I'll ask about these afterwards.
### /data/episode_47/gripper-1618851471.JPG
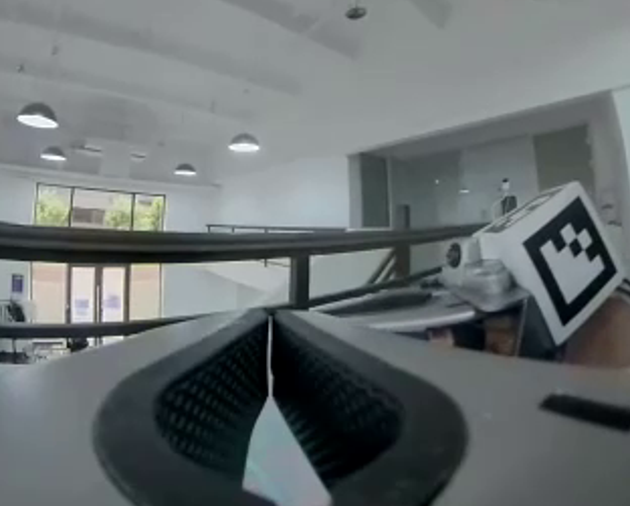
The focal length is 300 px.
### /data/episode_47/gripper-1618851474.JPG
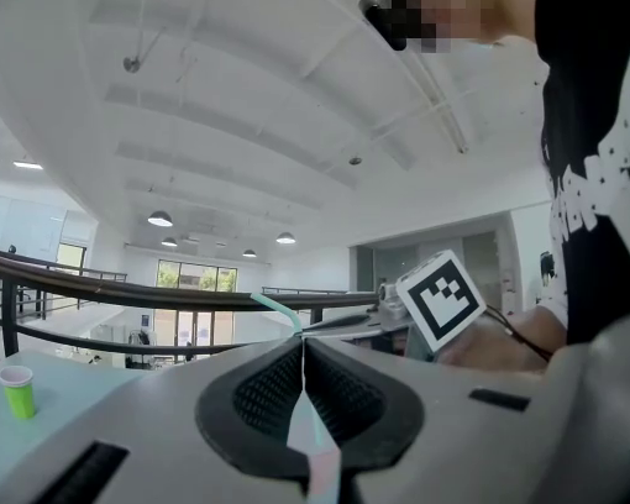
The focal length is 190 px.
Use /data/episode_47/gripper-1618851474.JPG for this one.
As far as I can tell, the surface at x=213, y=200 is 529 cm from the camera.
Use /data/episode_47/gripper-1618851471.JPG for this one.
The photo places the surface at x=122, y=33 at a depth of 312 cm.
